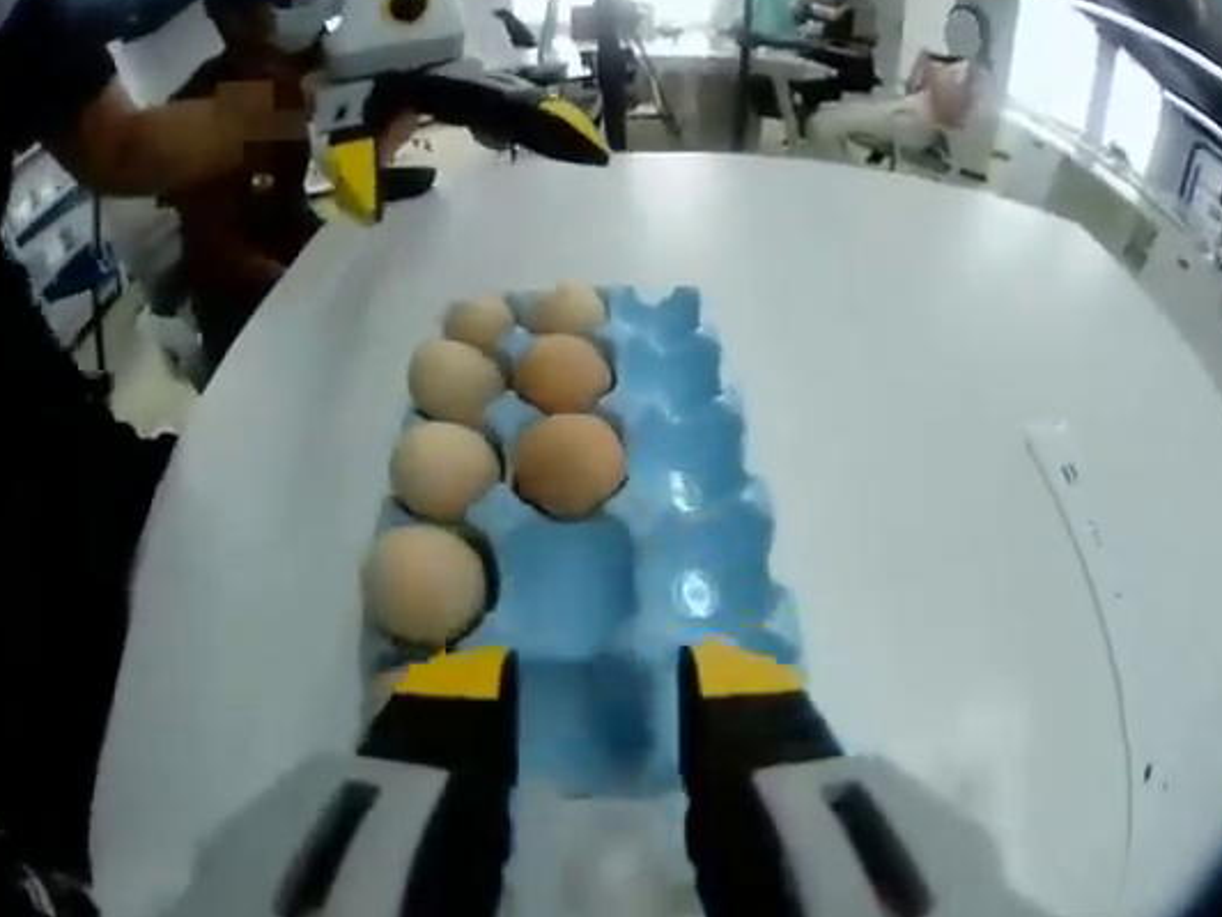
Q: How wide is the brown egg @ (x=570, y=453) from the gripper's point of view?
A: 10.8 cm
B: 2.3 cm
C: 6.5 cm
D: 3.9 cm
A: D
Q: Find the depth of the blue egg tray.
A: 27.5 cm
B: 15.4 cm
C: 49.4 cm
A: B
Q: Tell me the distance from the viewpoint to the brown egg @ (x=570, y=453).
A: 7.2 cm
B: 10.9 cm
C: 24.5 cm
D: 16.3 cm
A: D
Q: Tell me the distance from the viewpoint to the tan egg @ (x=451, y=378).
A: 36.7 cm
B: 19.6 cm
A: B
